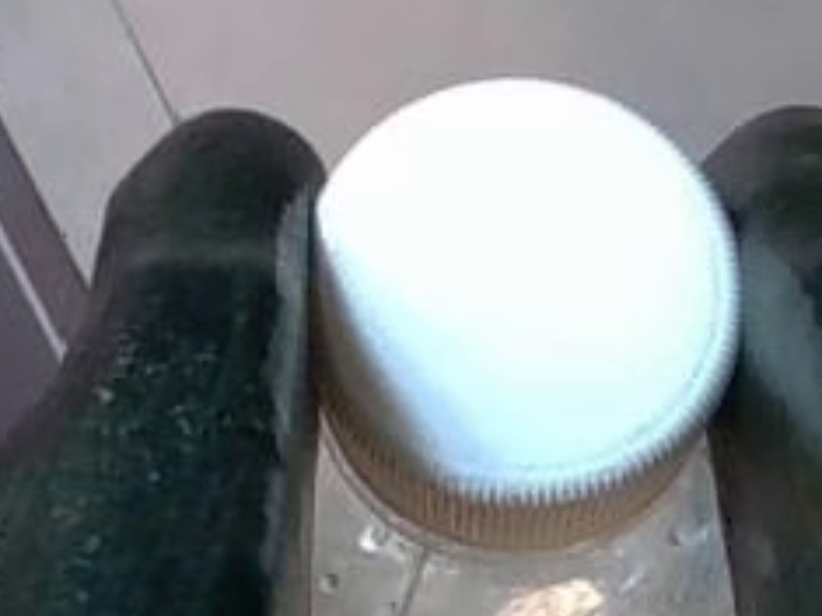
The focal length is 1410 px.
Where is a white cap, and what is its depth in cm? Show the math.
Location: (526, 299)
Edges: (526, 82), (526, 547)
Apparent span = 547 - 82 = 465 px
True span ≈ 2.9 cm
Depth = focal length · true span / apparent span = 1410 · 2.9 / 465 = 8.8 cm
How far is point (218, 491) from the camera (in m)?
0.060
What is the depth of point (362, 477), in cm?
8.9
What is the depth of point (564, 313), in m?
0.083
